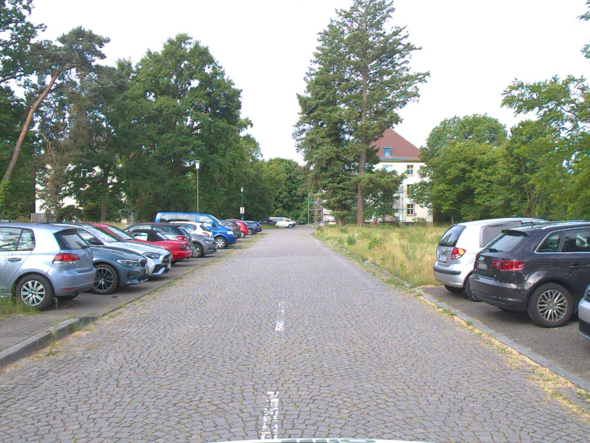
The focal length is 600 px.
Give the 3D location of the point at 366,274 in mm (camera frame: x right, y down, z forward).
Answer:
(2068, 1470, 17222)

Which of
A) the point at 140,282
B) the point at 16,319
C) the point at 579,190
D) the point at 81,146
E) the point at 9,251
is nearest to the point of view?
the point at 16,319

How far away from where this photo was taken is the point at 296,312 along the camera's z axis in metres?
10.1

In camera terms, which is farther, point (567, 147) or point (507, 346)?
point (567, 147)

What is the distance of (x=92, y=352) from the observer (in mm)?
7250

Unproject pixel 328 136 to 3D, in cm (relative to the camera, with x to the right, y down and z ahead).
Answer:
(420, -1032, 7556)

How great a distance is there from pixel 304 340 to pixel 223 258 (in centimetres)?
1834

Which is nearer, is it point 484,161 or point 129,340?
point 129,340

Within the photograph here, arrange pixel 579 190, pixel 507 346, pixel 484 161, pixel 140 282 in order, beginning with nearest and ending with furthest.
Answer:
pixel 507 346 → pixel 140 282 → pixel 579 190 → pixel 484 161

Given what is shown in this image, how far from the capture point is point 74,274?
34.7ft

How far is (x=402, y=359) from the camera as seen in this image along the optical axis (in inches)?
263

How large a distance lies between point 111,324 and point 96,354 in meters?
2.48

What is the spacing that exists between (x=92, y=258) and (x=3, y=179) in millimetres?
49517

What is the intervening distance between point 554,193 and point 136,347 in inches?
511

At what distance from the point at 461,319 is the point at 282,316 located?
2.95m

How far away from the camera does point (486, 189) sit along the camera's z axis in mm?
73329

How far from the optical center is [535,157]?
1383cm

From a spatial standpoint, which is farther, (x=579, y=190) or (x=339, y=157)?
(x=339, y=157)

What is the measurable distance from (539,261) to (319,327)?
3.29m

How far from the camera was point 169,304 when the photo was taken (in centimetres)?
1133

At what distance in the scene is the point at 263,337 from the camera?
7871 mm

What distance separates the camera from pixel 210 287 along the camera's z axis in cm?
1408

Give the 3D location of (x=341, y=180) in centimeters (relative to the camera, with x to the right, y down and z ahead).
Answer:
(587, -496, 7534)
